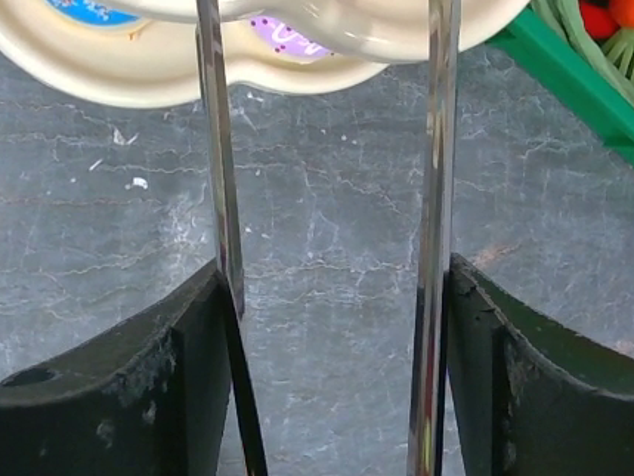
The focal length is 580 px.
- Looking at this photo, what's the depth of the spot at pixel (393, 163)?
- 14.0 in
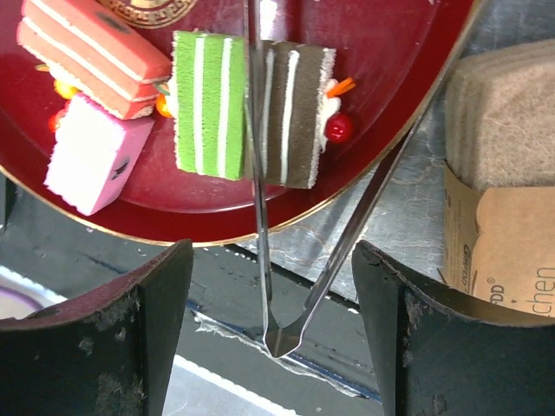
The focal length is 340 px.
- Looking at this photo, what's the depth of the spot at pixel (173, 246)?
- 5.4 in
